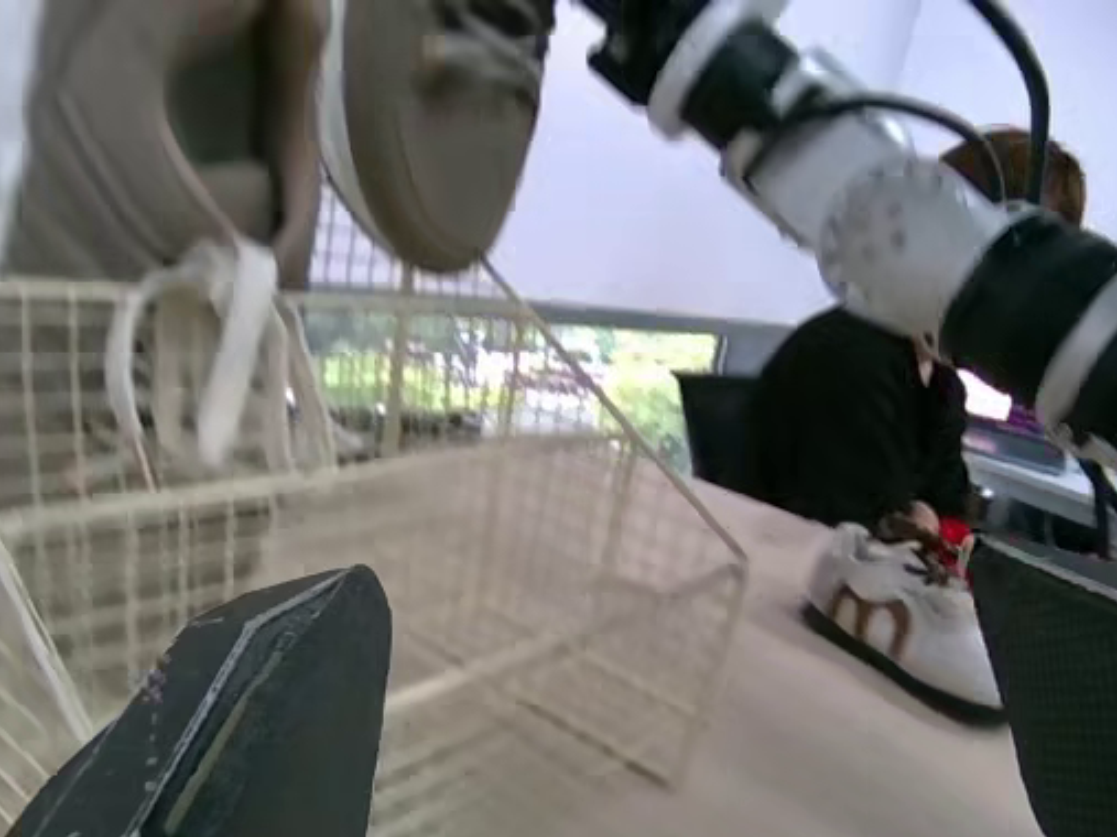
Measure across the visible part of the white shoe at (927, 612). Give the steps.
Physical size: about 7.0 cm
Endpoints: (887, 674), (952, 575)
Size in pixels = sqrt((952 - 887)^2 + (674 - 575)^2) = 118 px
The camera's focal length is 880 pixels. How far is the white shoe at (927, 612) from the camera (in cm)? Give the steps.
Distance = focal length * physical size / size in pixels = 880 * 7.0 / 118 = 52.2 cm
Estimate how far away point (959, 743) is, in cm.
45.6
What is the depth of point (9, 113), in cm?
22.6
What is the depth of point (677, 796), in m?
0.366
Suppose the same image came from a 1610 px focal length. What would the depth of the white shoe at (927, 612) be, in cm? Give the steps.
Distance = focal length * physical size / size in pixels = 1610 * 7.0 / 118 = 95.5 cm
